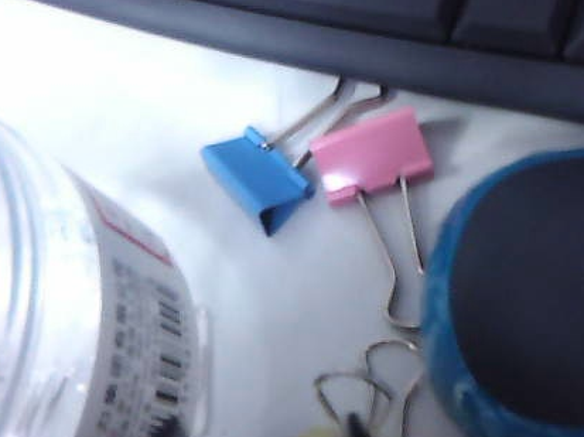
Which side of the pink clip at (366,157), left or right as the camera sees it, would you poke so that it slides closer to the blue binder clip at (250,164)?
right
To carry the pink clip at (366,157) over to the blue binder clip at (250,164), should the arm head toward the left side of the frame?
yes
